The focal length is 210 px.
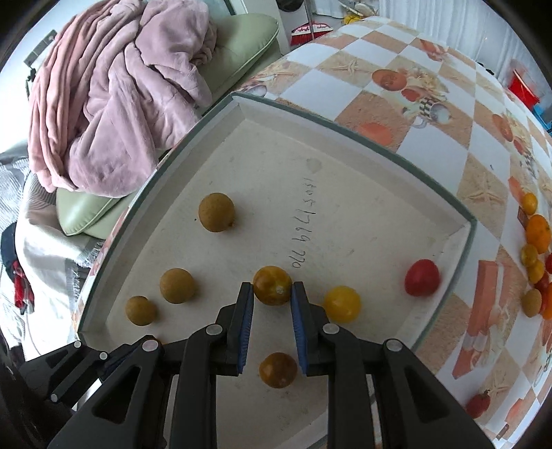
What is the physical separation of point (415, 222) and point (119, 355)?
234mm

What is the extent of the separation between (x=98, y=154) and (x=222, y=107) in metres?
0.410

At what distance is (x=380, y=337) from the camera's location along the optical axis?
10.9cm

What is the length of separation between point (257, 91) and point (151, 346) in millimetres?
231

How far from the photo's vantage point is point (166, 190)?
0.532 feet

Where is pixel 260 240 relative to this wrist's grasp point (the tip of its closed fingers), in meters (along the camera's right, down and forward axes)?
(-0.008, -0.033, 0.013)

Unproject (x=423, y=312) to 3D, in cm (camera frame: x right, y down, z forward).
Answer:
(8.7, 4.3, 9.2)

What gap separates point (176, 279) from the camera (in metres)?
0.129

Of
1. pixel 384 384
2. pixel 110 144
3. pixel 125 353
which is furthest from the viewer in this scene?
pixel 110 144

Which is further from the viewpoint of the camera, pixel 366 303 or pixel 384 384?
pixel 366 303

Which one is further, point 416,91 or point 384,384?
point 416,91

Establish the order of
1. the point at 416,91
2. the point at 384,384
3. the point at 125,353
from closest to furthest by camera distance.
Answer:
the point at 384,384, the point at 125,353, the point at 416,91

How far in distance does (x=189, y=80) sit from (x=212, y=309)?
44.1cm

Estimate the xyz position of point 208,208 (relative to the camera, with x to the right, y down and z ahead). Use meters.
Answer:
(-0.040, -0.018, 0.133)

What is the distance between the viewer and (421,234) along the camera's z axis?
118 mm

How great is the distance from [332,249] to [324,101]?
5.71 inches

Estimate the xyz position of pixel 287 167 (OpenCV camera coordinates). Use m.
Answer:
(0.013, -0.051, 0.152)

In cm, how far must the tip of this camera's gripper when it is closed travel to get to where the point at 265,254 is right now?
2.7

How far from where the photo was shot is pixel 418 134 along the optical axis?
14.0 centimetres

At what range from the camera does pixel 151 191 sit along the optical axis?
0.149 m

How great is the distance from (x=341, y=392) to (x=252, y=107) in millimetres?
190

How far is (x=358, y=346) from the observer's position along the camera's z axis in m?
0.064

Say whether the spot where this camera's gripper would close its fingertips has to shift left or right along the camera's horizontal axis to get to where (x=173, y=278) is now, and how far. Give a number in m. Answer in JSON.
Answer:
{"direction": "left", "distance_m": 0.066}

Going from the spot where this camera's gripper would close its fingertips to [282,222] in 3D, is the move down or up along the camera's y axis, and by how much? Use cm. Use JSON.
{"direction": "up", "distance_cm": 4.5}

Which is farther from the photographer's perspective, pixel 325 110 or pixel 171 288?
pixel 325 110

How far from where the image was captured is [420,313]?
0.094 meters

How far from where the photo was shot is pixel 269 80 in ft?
0.618
